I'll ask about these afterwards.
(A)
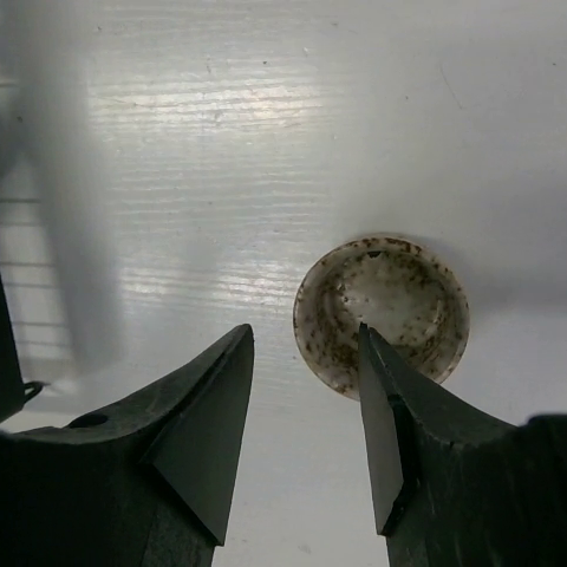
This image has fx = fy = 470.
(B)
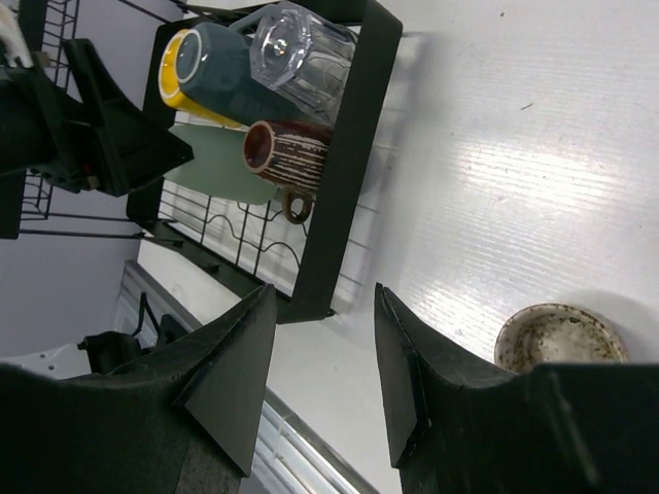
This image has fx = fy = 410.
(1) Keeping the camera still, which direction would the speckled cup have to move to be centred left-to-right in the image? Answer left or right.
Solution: left
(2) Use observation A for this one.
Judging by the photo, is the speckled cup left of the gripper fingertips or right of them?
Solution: right
